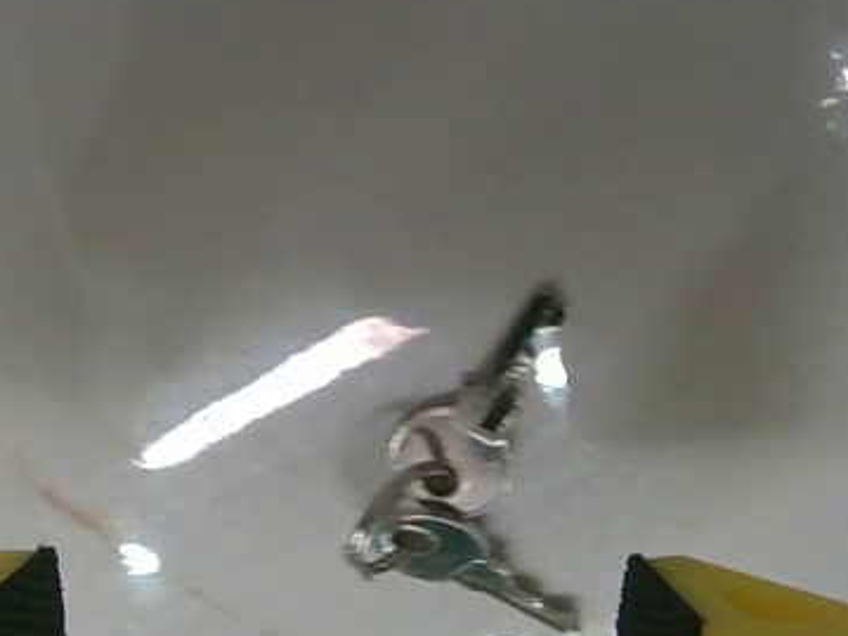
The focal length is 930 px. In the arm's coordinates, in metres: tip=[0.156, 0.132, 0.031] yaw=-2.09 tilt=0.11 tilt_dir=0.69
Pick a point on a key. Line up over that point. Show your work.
Key: pixel (459, 502)
Spot straight below the gripper: (360, 478)
Gap right in the image ≈ 0.012 m
Gap up in the image ≈ -0.002 m
Image right, in the arm's axes = (cos(yaw), sin(yaw)) = (cos(-2.09), sin(-2.09)) = (-0.496, -0.868)
Image up, in the arm's axes = (-sin(yaw), cos(yaw)) = (0.868, -0.496)
Move = gap right * image right + gap up * image up = 0.012 * (-0.496, -0.868) + (-0.002) * (0.868, -0.496) = (-0.008, -0.009) m
Goal = tip + move = (0.156, 0.132) + (-0.008, -0.009) = (0.148, 0.123) m
Distance to move = sqrt((-0.008)^2 + (-0.009)^2) = 0.012 m
Already lined up (within 0.02 m)? 0.012 < 0.02, so yes
